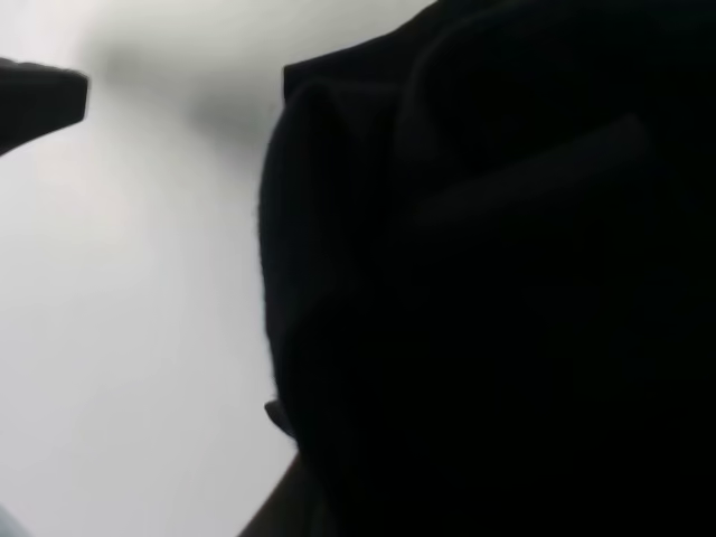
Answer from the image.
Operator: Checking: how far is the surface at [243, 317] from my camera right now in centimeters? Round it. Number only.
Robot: 31
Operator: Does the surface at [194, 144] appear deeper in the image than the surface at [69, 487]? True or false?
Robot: false
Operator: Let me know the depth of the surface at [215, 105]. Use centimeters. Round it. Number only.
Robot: 30
